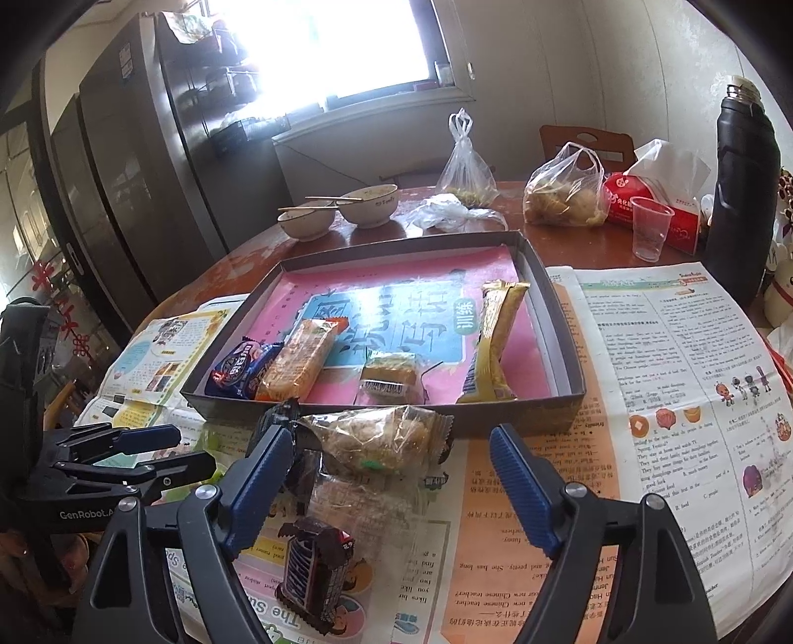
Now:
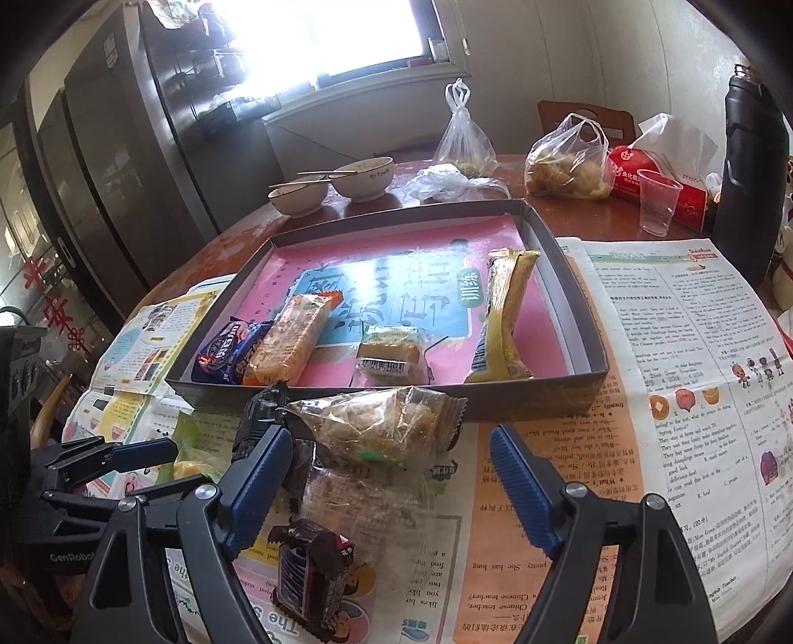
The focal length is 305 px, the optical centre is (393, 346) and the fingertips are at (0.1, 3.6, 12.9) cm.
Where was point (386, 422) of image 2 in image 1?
[385, 435]
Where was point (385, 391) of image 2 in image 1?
[385, 409]
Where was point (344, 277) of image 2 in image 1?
[349, 303]
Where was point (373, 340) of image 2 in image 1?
[376, 363]
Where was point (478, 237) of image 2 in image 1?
[475, 267]
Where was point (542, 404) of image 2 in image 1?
[526, 423]
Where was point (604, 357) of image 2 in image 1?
[583, 381]
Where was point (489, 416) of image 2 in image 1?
[477, 433]
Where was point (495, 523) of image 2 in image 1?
[481, 528]
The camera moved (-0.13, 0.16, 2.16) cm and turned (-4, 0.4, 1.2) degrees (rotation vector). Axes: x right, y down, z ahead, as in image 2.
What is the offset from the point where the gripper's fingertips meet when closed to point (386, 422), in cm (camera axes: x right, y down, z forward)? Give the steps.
In image 1: (385, 435)
Lens distortion: small
Without the rotation = (385, 435) rotated by (4, -0.4, -1.2) degrees = (385, 413)
Shift in y = 413 − 422 = -9 px, too small to triangulate
Depth by eye ≈ 11.9 cm
Right of the camera = (x − centre x) × depth / focal length = (386 − 393) × 11.9 / 305 = -0.3 cm
Down from the camera = (y − centre y) × depth / focal length = (422 − 346) × 11.9 / 305 = 3.0 cm
Offset = (right, down, depth) − fingertips = (-0.3, 3.0, 11.9) − (0.1, 3.6, 12.9) = (-0.4, -0.6, -1.0) cm
Is that point where the fingertips would close? yes
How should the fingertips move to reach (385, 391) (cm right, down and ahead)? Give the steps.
In image 1: (385, 409)
Lens distortion: small
Without the rotation = (385, 409) rotated by (4, -0.4, -1.2) degrees = (384, 387)
Shift in y = 387 − 391 = -4 px, too small to triangulate
Depth by eye ≈ 13.6 cm
Right of the camera = (x − centre x) × depth / focal length = (385 − 393) × 13.6 / 305 = -0.4 cm
Down from the camera = (y − centre y) × depth / focal length = (391 − 346) × 13.6 / 305 = 2.0 cm
Offset = (right, down, depth) − fingertips = (-0.4, 2.0, 13.6) − (0.1, 3.6, 12.9) = (-0.5, -1.6, 0.7) cm
Is that point where the fingertips would close? maybe
